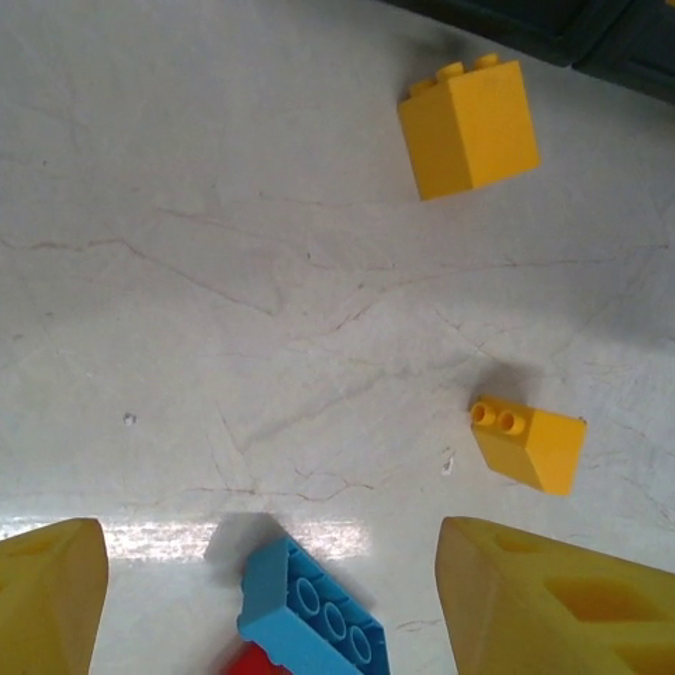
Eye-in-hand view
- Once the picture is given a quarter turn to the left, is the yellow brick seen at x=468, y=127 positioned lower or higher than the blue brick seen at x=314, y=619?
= higher
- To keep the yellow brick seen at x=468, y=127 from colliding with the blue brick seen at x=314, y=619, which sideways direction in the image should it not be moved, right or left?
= left
